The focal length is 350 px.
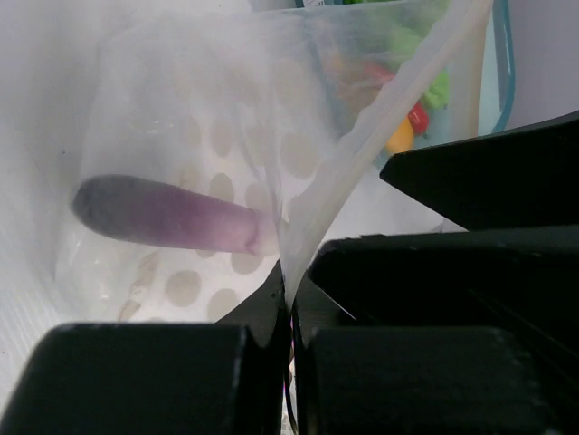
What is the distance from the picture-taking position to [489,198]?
15.3cm

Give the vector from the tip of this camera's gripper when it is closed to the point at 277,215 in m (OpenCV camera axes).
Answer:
(-0.015, -0.023, 0.229)

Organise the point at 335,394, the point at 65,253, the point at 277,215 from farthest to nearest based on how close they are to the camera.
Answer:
the point at 277,215
the point at 65,253
the point at 335,394

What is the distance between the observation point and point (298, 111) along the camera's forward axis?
0.38 m

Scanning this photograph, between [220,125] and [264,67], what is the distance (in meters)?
0.08

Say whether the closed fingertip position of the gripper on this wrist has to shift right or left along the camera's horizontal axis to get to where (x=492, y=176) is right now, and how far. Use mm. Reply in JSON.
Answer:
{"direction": "right", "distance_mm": 87}

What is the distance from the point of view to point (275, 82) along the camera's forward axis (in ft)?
1.21

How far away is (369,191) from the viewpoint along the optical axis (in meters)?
0.44

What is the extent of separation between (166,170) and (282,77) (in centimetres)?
15.7

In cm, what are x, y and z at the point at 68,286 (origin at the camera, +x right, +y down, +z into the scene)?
(-18.2, 5.4, 28.5)

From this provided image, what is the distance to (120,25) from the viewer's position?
28.0 centimetres

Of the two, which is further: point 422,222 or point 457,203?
point 422,222

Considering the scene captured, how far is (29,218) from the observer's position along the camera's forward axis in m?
0.26

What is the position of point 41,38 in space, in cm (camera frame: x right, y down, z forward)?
(-18.1, -13.1, 25.2)

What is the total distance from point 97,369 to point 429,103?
47.9 centimetres

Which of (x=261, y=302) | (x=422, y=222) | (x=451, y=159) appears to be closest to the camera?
(x=261, y=302)

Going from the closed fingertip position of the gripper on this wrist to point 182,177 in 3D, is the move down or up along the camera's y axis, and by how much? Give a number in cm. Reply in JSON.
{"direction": "up", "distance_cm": 5.8}

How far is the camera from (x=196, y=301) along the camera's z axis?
34.4 cm

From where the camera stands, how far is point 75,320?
0.949 feet

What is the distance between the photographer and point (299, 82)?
0.38m

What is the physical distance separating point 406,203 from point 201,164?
0.929 feet

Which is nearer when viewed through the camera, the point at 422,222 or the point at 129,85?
the point at 129,85

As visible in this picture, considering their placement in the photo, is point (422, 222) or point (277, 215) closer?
point (277, 215)

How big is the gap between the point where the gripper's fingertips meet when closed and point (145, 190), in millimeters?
208

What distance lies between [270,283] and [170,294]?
0.812 ft

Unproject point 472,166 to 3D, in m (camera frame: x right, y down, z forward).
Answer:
(0.078, -0.024, 0.153)

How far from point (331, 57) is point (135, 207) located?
0.26 metres
